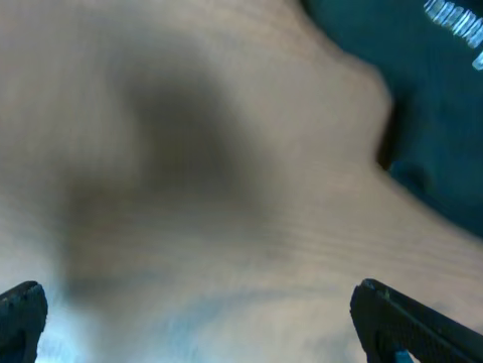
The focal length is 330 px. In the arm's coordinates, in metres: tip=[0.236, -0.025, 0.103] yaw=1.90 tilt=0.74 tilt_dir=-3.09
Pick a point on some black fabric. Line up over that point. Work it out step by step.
Black fabric: at (454, 151)
Spot straight below the gripper: (153, 280)
Offset right in the picture ≈ 0.255 m
Offset up in the picture ≈ 0.107 m
Picture right, in the arm's axes = (cos(yaw), sin(yaw)) = (cos(1.90), sin(1.90)) = (-0.323, 0.946)
Picture up, in the arm's axes = (-sin(yaw), cos(yaw)) = (-0.946, -0.323)
Move = offset right × picture right + offset up × picture up = 0.255 × (-0.323, 0.946) + 0.107 × (-0.946, -0.323) = (-0.184, 0.207) m
New position = tip + move = (0.236, -0.025) + (-0.184, 0.207) = (0.052, 0.182) m
Distance to move = √((-0.184)² + 0.207²) = 0.277 m
Lined up to begin with (within 0.02 m)? 0.277 ≥ 0.02, so no
